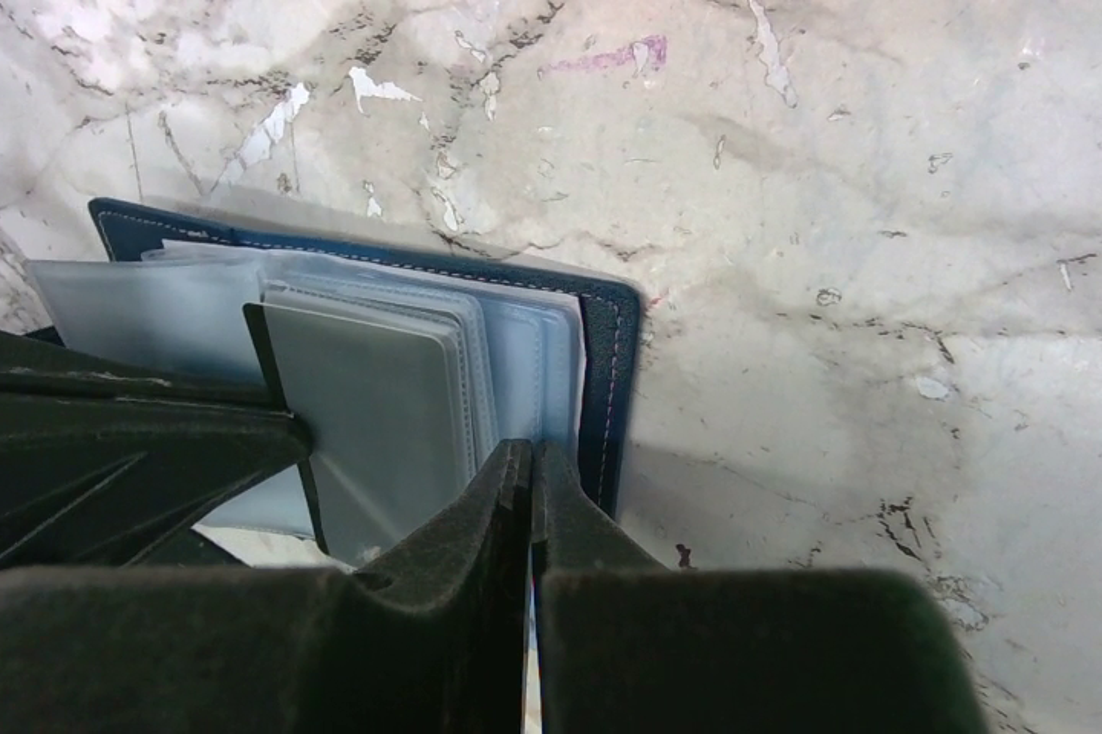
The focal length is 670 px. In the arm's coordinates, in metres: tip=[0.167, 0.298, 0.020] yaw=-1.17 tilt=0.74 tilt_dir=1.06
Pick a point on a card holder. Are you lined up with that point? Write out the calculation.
Card holder: pixel (132, 225)
Spot straight below the gripper: (554, 440)
Offset right in the picture ≈ -0.126 m
Offset up in the picture ≈ 0.047 m
Picture right, in the arm's axes = (cos(yaw), sin(yaw)) = (cos(-1.17), sin(-1.17)) = (0.390, -0.921)
Picture up, in the arm's axes = (-sin(yaw), cos(yaw)) = (0.921, 0.390)
Move = offset right × picture right + offset up × picture up = -0.126 × (0.390, -0.921) + 0.047 × (0.921, 0.390) = (-0.006, 0.134) m
Goal = tip + move = (0.167, 0.298) + (-0.006, 0.134) = (0.161, 0.432) m
Length of the move = √((-0.006)² + 0.134²) = 0.134 m
Lined up (within 0.02 m)? 0.134 ≥ 0.02, so no
